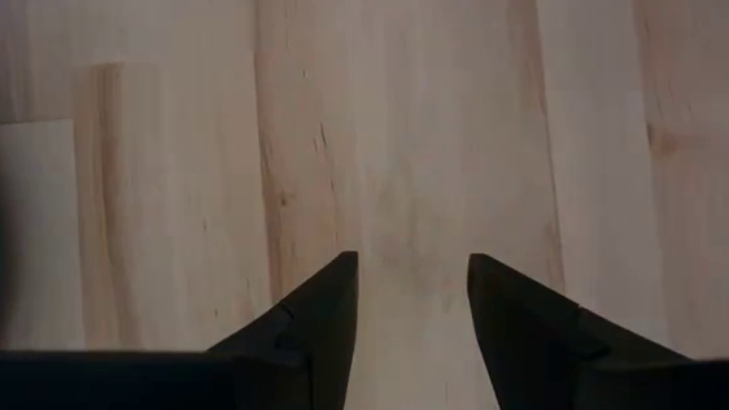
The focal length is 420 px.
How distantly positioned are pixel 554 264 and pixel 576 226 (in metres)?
0.019

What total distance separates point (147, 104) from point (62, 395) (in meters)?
0.201

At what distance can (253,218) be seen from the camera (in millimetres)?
201

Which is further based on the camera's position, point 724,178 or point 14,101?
point 14,101

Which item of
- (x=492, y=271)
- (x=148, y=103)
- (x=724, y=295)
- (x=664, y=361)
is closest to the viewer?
(x=664, y=361)

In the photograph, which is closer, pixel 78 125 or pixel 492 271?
pixel 492 271

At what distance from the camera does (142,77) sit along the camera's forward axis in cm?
20.9

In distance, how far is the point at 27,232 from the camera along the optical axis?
20.9 cm

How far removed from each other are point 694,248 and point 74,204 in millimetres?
285

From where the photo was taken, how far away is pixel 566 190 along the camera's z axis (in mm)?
179

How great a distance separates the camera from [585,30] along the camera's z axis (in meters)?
0.179

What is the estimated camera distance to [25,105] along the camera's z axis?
0.213m

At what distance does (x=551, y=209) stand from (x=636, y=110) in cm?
5.6

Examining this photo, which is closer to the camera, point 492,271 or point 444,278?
point 492,271

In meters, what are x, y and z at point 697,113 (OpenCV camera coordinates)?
(0.144, -0.039, 0.173)

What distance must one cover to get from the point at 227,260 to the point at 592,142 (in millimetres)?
173

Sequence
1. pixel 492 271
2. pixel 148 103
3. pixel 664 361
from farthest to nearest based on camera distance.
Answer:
pixel 148 103 > pixel 492 271 > pixel 664 361

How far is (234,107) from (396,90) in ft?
0.259

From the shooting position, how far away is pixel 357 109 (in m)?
0.189

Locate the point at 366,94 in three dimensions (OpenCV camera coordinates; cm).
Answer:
(0.1, -5.0, 18.9)

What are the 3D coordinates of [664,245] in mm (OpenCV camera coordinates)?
(129, 18, 174)

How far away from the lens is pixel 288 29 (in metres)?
0.199

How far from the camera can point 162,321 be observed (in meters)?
0.199
